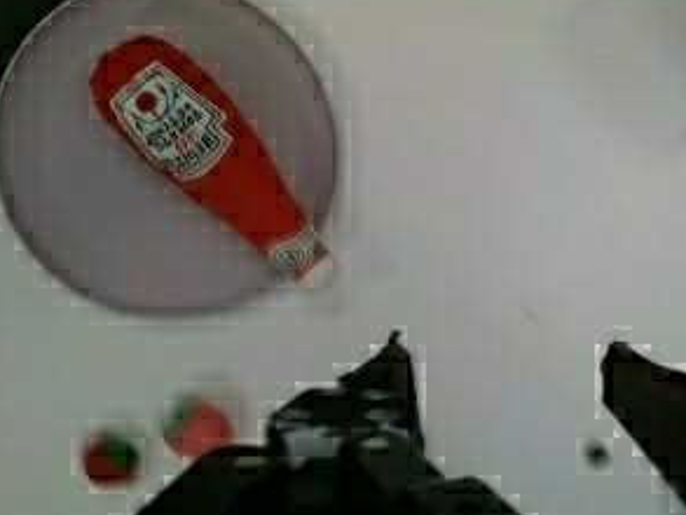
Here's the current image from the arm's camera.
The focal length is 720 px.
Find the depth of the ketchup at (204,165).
47.6 centimetres
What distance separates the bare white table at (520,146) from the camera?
52.4 centimetres
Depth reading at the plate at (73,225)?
52.9 centimetres
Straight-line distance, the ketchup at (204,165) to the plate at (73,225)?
12.2 centimetres
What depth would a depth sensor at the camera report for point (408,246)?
52.5 centimetres
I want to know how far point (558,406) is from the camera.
52.2 centimetres
